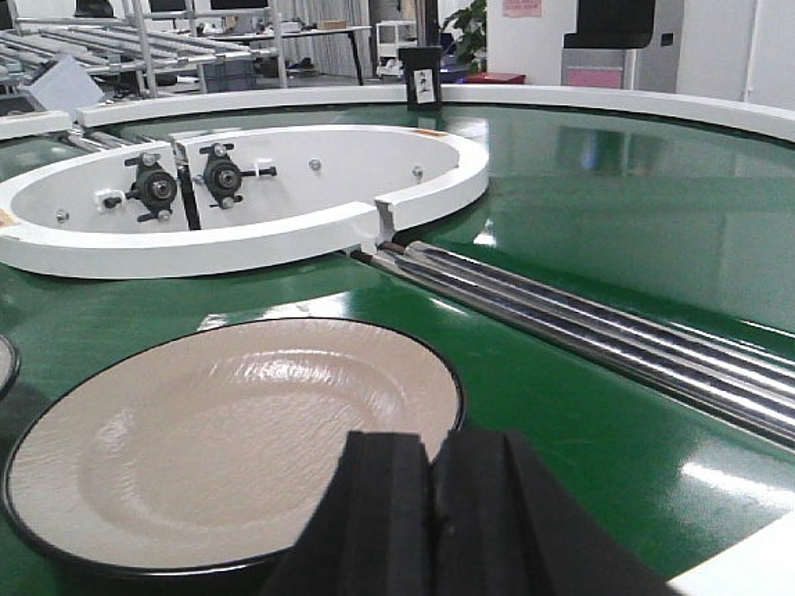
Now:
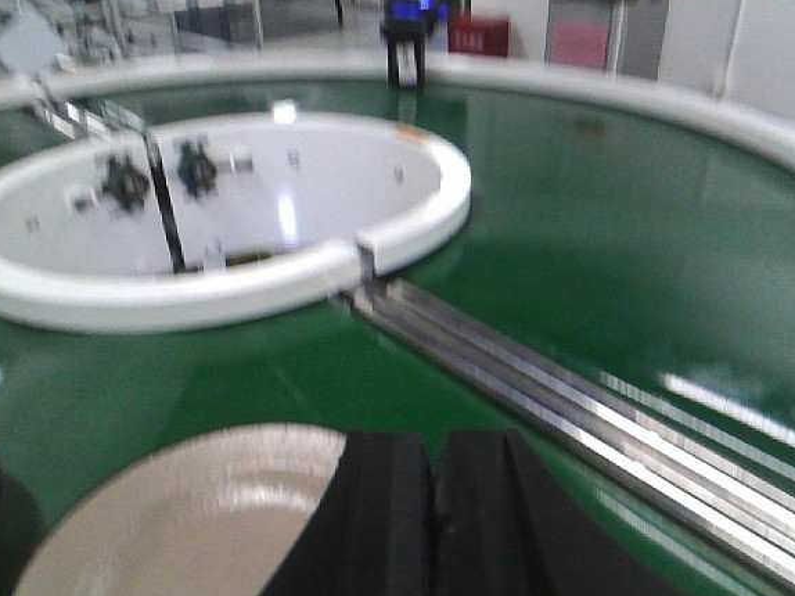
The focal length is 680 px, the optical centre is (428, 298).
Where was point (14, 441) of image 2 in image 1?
[33, 359]
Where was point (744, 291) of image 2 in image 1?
[772, 237]
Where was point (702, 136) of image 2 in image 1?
[720, 131]
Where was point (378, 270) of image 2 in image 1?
[397, 227]
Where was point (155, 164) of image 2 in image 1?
[182, 166]
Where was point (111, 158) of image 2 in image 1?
[140, 158]
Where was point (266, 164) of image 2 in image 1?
[288, 170]
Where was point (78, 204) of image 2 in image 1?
[107, 201]
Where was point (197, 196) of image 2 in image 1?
[222, 199]
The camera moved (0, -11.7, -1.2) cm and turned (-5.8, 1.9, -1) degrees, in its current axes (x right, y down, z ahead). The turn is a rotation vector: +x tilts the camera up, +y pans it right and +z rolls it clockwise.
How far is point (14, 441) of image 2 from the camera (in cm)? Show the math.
Match in image 1: (33, 359)
Lens distortion: small
Without the rotation = (33, 359) rotated by (5.8, -1.9, 1) degrees = (3, 283)
Disparity in y = 283 - 441 = -158 px
Pixels from centre = 283 - 298 = -15 px
Depth = (focal length · move down - pixels from centre · move ahead) / disparity = (680 · (-11.7) - (-15) · (-1.2)) / (-158) = (-7956 - 18) / (-158) = -7974 / (-158) = 50.5 cm
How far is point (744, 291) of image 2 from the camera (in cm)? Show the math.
Match in image 1: (772, 237)
Lens distortion: small
Without the rotation = (772, 237) rotated by (5.8, -1.9, 1) degrees = (750, 174)
Disparity in y = 174 - 291 = -117 px
Pixels from centre = 174 - 298 = -124 px
Depth = (focal length · move down - pixels from centre · move ahead) / disparity = (680 · (-11.7) - (-124) · (-1.2)) / (-117) = (-7956 - 148.8) / (-117) = -8104.8 / (-117) = 69.3 cm
